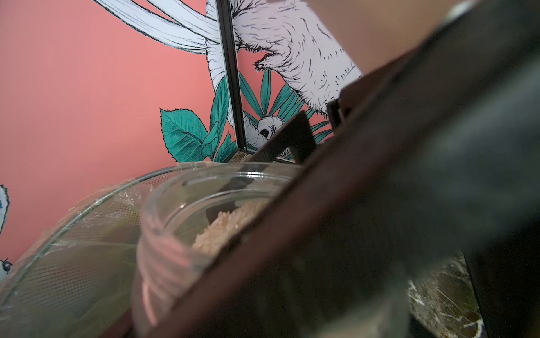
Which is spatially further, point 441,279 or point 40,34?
point 441,279

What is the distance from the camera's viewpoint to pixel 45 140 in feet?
1.045

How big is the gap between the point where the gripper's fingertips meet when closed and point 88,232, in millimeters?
240

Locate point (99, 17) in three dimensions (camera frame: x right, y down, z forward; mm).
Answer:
(-309, -255, 352)

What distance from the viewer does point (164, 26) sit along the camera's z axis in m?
0.462

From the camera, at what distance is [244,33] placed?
61.2cm

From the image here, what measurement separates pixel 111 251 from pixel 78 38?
1.153 ft

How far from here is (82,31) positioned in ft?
1.099

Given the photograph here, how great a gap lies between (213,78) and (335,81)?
0.394m

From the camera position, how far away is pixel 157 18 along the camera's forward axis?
443 millimetres

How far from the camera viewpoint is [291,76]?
24.22 inches

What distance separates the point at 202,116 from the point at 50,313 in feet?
1.753

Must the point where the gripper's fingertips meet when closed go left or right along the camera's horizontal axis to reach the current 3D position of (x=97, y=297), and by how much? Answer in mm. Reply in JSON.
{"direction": "left", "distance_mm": 197}

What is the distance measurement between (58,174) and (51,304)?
0.256 metres

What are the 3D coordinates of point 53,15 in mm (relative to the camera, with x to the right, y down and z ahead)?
(-339, -221, 301)

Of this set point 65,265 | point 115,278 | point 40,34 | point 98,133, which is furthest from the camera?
point 98,133

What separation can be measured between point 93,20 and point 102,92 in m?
0.117

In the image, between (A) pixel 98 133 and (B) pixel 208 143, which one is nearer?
(A) pixel 98 133

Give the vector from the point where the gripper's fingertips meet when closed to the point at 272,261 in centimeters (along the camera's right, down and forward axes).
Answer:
(0.1, -3.6, -6.6)

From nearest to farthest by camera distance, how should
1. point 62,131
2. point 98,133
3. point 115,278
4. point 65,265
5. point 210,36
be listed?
point 65,265, point 115,278, point 62,131, point 98,133, point 210,36

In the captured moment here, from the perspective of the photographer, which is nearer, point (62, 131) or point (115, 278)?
point (115, 278)

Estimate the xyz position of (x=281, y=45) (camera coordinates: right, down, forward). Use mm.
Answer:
(49, -339, 580)

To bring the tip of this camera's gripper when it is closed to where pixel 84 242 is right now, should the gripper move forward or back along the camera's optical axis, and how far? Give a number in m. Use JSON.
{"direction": "forward", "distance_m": 0.119}

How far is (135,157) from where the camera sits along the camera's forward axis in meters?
0.459

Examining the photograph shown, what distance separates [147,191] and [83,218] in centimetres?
6.7

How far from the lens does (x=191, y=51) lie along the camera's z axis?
543 mm

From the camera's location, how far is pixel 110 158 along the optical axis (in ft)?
1.348
